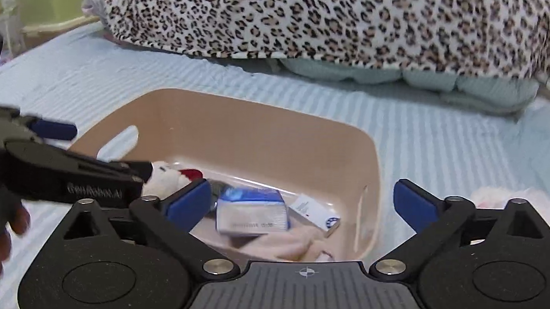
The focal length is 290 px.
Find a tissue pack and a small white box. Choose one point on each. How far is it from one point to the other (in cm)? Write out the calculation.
Tissue pack: at (251, 215), depth ~ 24.7 cm
Small white box: at (314, 211), depth ~ 33.8 cm
Difference across the image ~ 6.4 cm
Depth difference = 33.8 - 24.7 = 9.1 cm
Total distance = sqrt(difference across the image**2 + depth difference**2) = sqrt(6.4**2 + 9.1**2) = 11.1 cm
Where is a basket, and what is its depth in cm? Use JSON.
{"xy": [245, 122], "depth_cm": 35.6}
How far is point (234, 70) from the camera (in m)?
0.68
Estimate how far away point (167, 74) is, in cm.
64.0
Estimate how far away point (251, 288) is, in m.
0.05
